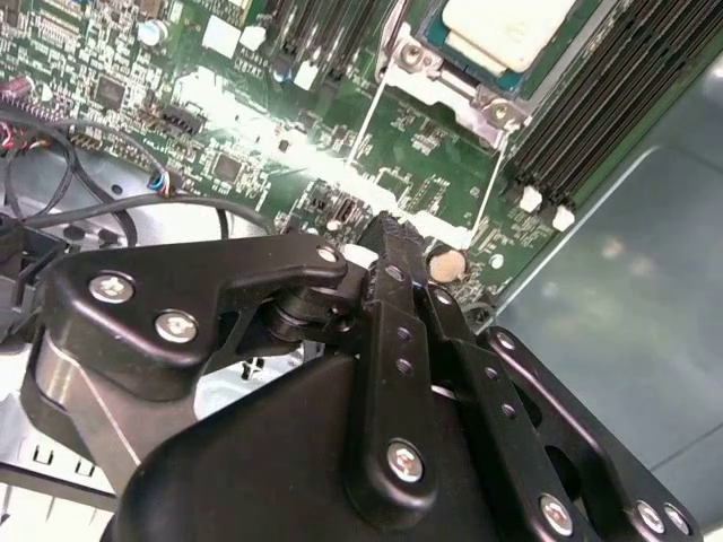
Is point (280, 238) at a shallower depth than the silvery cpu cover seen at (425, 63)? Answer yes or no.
yes
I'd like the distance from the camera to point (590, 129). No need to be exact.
20 centimeters
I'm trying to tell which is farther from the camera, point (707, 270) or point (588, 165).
point (588, 165)
